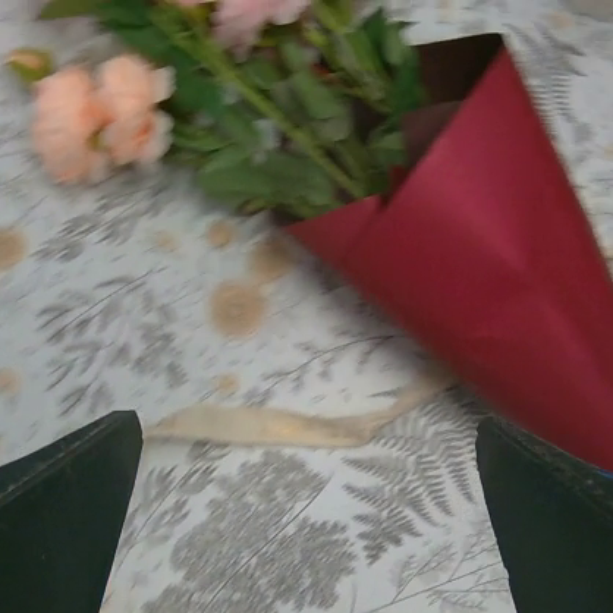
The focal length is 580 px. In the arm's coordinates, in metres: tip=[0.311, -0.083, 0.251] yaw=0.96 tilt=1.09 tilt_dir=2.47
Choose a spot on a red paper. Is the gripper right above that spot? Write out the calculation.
Red paper: pixel (480, 257)
Going straight down, the gripper lands at: (264, 459)
Gap right in the picture ≈ 0.115 m
Gap up in the picture ≈ 0.111 m
Picture right, in the arm's axes = (cos(yaw), sin(yaw)) = (cos(0.96), sin(0.96)) = (0.574, 0.819)
Picture up, in the arm's axes = (-sin(yaw), cos(yaw)) = (-0.819, 0.574)
Move = gap right × picture right + gap up × picture up = 0.115 × (0.574, 0.819) + 0.111 × (-0.819, 0.574) = (-0.025, 0.158) m
New position = tip + move = (0.311, -0.083) + (-0.025, 0.158) = (0.286, 0.075) m
Distance to move = √((-0.025)² + 0.158²) = 0.160 m
Lined up (within 0.02 m)? 0.160 ≥ 0.02, so no
